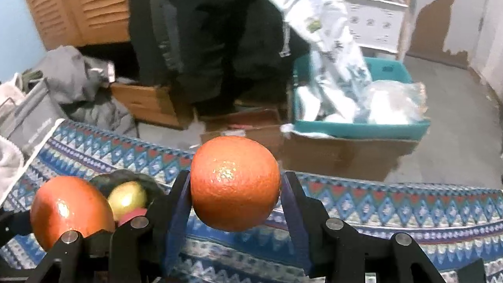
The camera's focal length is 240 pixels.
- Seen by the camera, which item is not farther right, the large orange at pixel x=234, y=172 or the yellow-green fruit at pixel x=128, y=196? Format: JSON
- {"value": "the yellow-green fruit"}
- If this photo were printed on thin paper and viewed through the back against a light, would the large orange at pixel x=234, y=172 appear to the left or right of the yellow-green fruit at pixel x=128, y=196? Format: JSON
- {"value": "left"}
